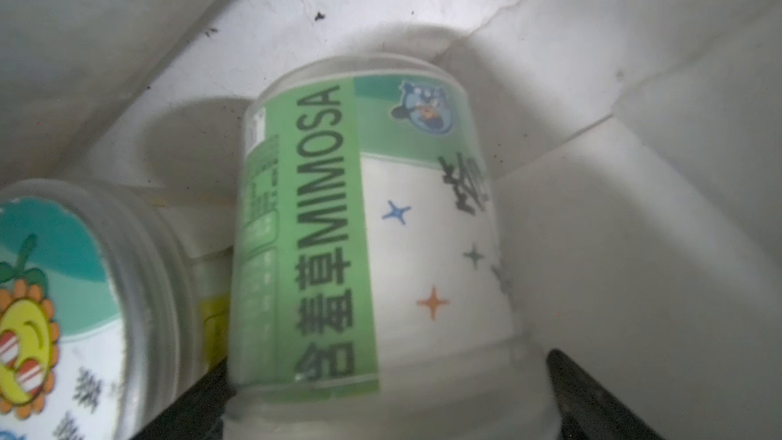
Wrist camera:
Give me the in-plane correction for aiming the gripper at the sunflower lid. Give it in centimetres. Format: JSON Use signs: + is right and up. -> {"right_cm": -8.7, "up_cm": 2.4}
